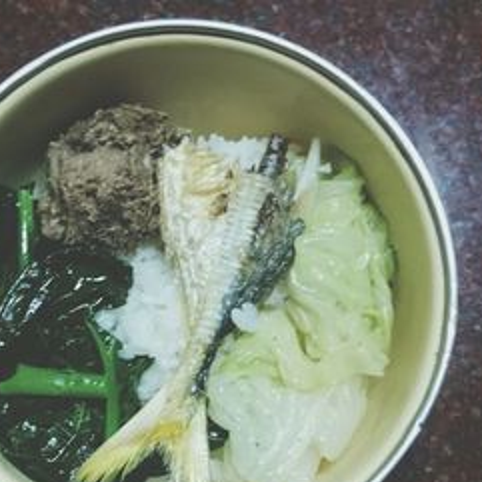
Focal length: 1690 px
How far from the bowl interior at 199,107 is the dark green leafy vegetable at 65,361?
About 82 millimeters

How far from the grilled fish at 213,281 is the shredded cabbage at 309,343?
About 31 millimeters

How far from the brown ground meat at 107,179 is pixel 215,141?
About 42 millimeters

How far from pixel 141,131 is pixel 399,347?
About 92 millimeters

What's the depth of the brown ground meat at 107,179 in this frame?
About 455 millimeters

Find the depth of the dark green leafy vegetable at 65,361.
About 461 millimeters

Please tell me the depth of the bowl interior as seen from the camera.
About 478 millimeters

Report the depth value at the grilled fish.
About 456 millimeters

